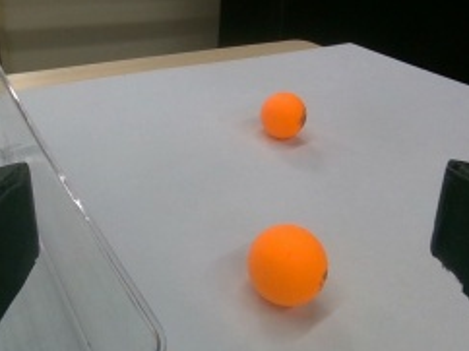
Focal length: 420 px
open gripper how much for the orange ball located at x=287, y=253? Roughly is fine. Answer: It measures about 38 mm.
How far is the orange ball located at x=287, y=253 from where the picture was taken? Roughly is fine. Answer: Maybe 200 mm.
